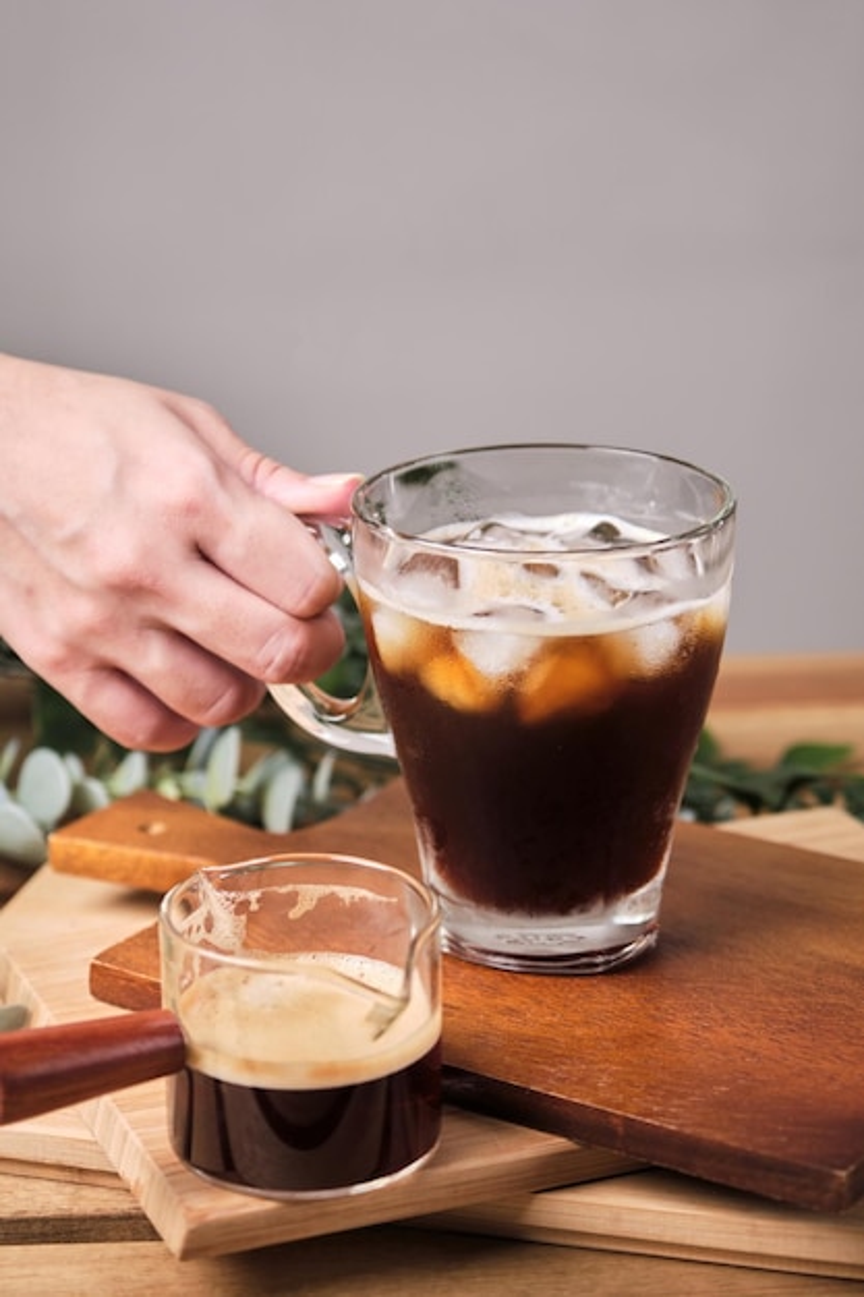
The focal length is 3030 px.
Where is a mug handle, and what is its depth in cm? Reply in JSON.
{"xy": [322, 705], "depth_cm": 72.9}
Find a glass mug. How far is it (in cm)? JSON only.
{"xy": [537, 684], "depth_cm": 65.2}
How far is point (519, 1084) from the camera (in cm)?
63.1
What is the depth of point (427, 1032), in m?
0.611
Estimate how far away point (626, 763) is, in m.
0.667
